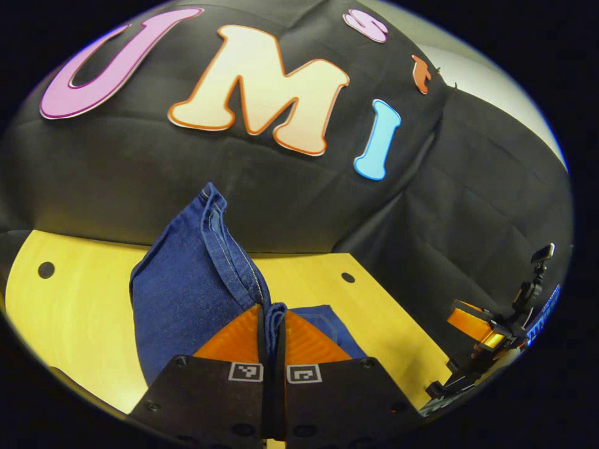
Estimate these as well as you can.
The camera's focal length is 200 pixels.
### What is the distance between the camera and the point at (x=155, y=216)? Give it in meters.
0.335 meters

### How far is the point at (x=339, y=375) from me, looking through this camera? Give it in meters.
0.055 meters

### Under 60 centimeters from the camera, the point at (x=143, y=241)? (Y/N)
Y

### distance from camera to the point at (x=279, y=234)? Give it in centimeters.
54.8 centimeters

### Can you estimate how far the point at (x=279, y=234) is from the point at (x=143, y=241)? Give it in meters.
0.358 meters

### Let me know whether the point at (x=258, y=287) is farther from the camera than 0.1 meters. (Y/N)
Y

